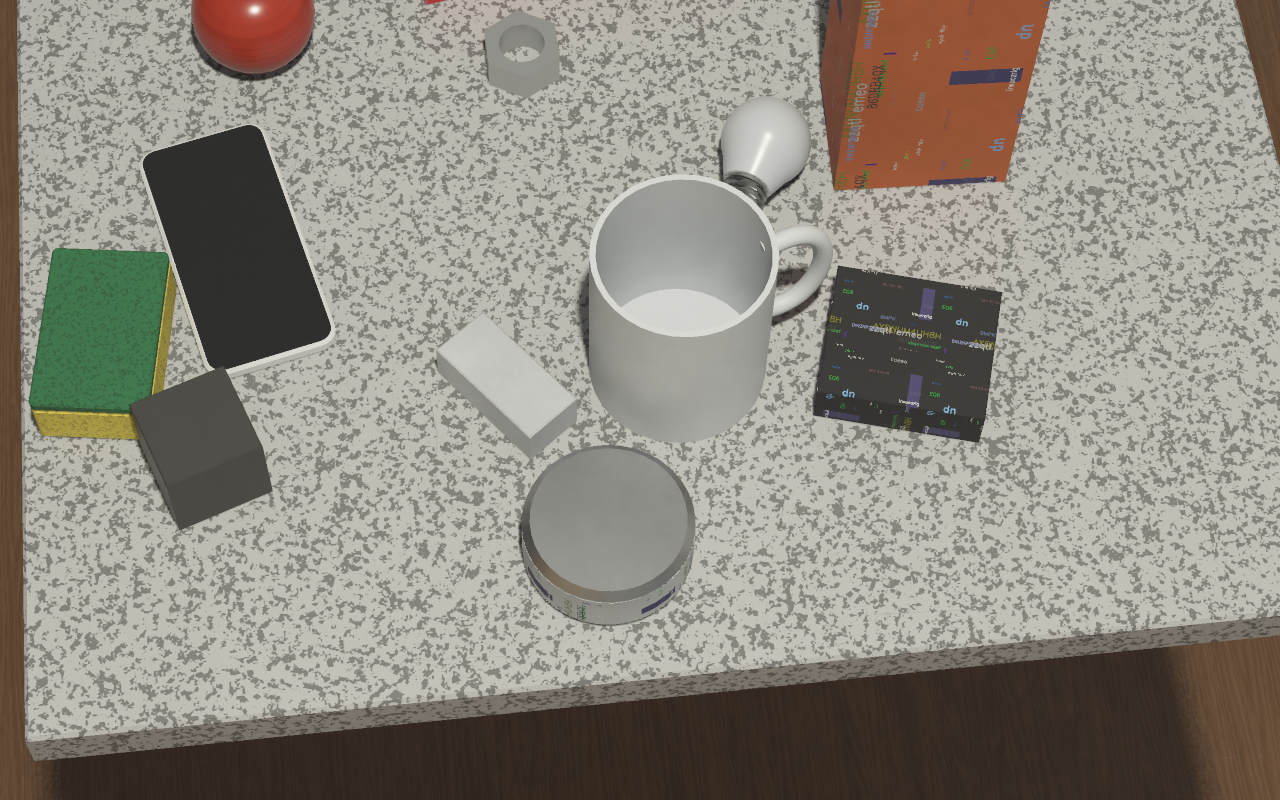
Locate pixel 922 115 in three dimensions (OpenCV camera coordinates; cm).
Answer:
(14.5, -14.6, 140.4)

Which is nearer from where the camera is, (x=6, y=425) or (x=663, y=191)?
(x=663, y=191)

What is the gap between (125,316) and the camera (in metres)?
1.38

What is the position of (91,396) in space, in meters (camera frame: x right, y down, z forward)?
(-0.272, -0.002, 1.356)

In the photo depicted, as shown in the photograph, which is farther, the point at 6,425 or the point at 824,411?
the point at 6,425

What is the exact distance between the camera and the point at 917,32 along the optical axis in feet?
4.39

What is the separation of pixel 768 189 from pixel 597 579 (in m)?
0.24

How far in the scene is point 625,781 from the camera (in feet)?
7.29

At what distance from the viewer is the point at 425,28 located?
150.7cm

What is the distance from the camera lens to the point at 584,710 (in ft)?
7.38

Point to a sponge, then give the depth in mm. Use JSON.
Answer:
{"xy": [101, 340], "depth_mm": 1371}

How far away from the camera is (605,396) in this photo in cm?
138.5

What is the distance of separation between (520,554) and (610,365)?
0.10 meters

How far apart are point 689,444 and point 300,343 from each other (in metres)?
0.21

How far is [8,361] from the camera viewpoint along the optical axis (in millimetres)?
2393

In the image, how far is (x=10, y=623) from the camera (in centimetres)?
227.7

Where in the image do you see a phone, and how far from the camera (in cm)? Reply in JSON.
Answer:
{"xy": [237, 251], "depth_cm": 142.8}

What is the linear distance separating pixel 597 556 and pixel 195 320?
10.01 inches

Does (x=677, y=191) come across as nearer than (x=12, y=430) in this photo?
Yes
